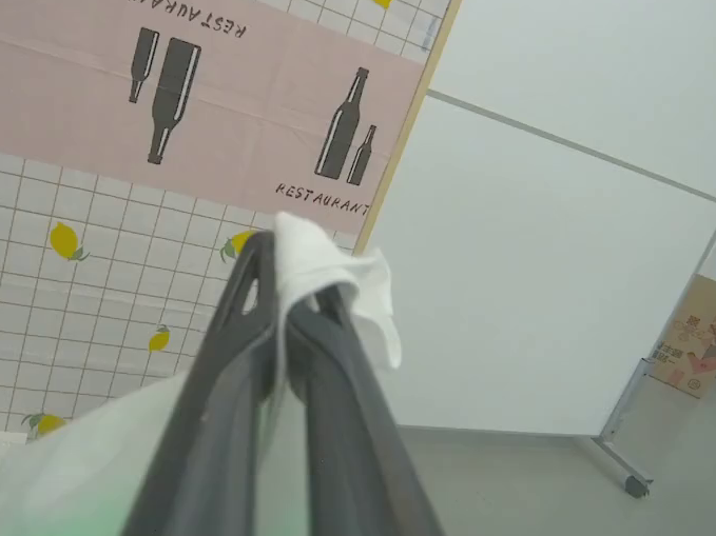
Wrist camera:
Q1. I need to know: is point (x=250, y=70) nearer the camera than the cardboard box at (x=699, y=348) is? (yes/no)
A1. Yes.

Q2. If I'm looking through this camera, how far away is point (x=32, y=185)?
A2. In camera coordinates, point (x=32, y=185) has a depth of 0.623 m.

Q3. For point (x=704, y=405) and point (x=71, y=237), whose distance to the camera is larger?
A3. Of point (x=704, y=405) and point (x=71, y=237), the more remote from the camera is point (x=704, y=405).

